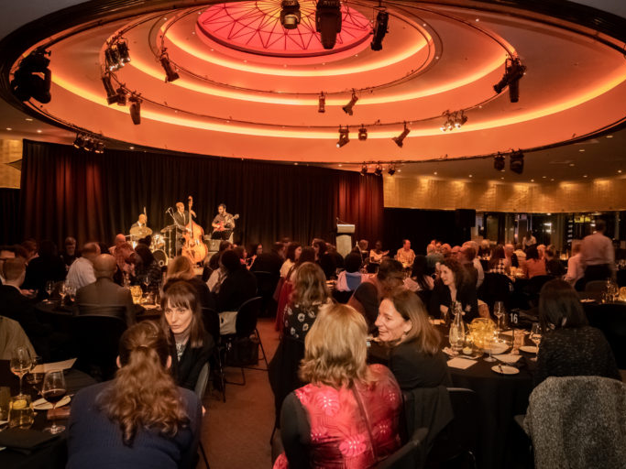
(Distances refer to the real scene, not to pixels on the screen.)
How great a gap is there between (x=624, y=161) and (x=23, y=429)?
15367 millimetres

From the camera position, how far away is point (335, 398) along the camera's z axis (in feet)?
6.70

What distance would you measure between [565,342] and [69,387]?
299 cm

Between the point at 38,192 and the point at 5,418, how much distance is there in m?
10.3

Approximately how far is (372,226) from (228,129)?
638cm

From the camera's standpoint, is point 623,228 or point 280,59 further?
point 623,228

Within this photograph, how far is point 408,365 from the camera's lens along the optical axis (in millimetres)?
2807

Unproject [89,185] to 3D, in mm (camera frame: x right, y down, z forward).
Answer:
(-5507, -1207, 12375)

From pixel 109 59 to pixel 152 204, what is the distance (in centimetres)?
737

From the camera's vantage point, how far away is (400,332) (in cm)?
316

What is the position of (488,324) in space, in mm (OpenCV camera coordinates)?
(1305, 669, 3717)

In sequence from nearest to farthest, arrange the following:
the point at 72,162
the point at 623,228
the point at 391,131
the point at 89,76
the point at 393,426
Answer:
1. the point at 393,426
2. the point at 89,76
3. the point at 72,162
4. the point at 391,131
5. the point at 623,228

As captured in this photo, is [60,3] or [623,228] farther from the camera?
[623,228]

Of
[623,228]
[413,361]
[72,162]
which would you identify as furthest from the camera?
[623,228]

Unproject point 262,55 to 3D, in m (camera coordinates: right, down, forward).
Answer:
(-1.08, -3.84, 10.75)

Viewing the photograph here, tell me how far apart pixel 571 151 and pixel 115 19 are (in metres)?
10.9

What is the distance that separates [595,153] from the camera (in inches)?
489

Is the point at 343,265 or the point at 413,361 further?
the point at 343,265

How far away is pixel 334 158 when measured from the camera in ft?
50.7

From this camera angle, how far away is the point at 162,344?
2.17 metres

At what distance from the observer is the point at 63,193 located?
11.8m

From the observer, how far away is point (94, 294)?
191 inches

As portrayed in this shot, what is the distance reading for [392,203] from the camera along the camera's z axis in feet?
61.7
